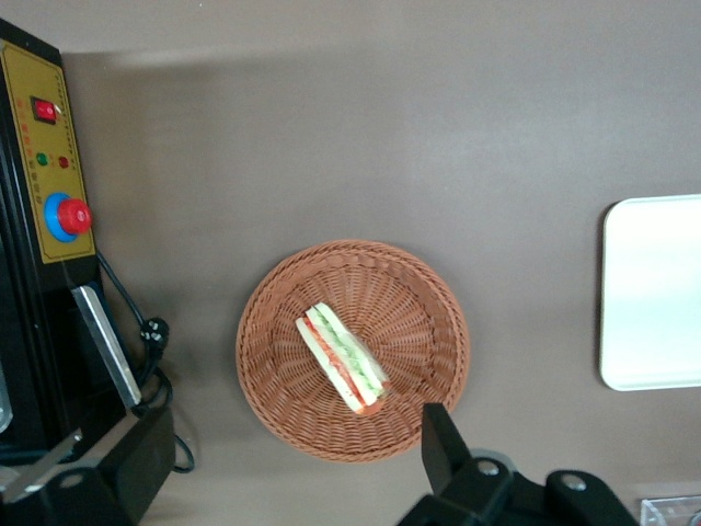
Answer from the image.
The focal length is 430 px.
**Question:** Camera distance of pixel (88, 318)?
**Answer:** That's 47.4 cm.

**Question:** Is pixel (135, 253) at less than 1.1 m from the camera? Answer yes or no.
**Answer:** Yes

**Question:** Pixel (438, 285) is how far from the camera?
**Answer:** Around 51.9 cm.

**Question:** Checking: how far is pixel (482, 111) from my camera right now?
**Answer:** 54.1 cm from the camera.

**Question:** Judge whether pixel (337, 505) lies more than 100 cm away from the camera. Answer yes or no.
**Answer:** No

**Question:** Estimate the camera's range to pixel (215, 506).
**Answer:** Roughly 62.6 cm from the viewpoint.

